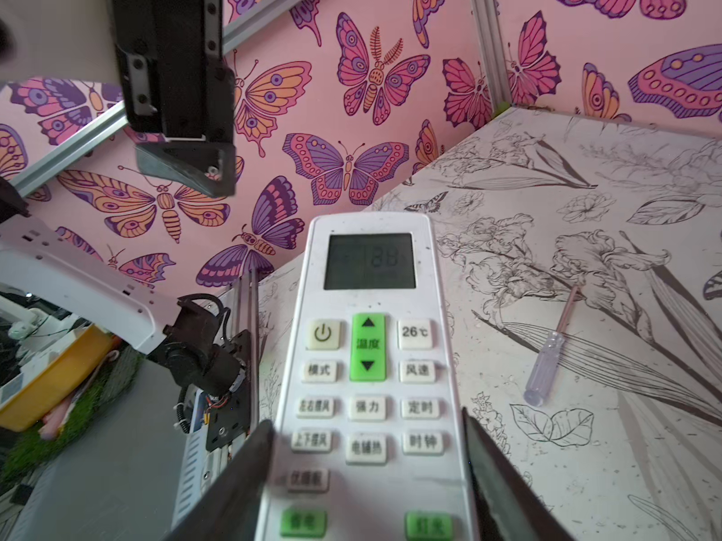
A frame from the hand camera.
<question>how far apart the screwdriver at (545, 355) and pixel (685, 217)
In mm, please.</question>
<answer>225 mm</answer>
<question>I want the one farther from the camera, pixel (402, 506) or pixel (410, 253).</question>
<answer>pixel (410, 253)</answer>
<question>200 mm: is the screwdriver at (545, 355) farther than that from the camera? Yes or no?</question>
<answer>yes</answer>
